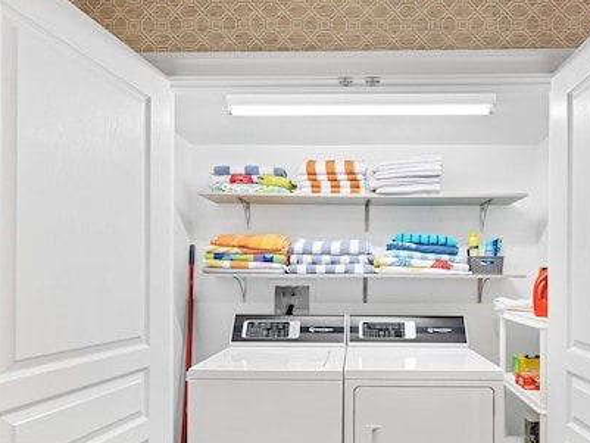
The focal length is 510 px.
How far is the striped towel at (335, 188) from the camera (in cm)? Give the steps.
Opposite edges: (296, 187), (365, 187)
Real size ≈ 35.8 cm
Size in pixels = 365 − 296 = 69 px
Depth = focal length × real size / size in pixels = 510 × 35.8 / 69 = 264.6 cm
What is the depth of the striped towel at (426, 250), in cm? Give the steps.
Opposite edges: (385, 246), (458, 251)
Real size ≈ 38.9 cm
Size in pixels = √((458 − 385)² + (251 − 246)²) = 73 px
Depth = focal length × real size / size in pixels = 510 × 38.9 / 73 = 271.8 cm
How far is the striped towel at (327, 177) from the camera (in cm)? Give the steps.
Opposite edges: (297, 176), (366, 176)
Real size ≈ 35.7 cm
Size in pixels = 366 − 297 = 69 px
Depth = focal length × real size / size in pixels = 510 × 35.7 / 69 = 263.9 cm
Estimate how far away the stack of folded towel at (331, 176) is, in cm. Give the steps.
Opposite edges: (298, 176), (366, 176)
Real size ≈ 35.6 cm
Size in pixels = 366 − 298 = 68 px
Depth = focal length × real size / size in pixels = 510 × 35.6 / 68 = 267.0 cm
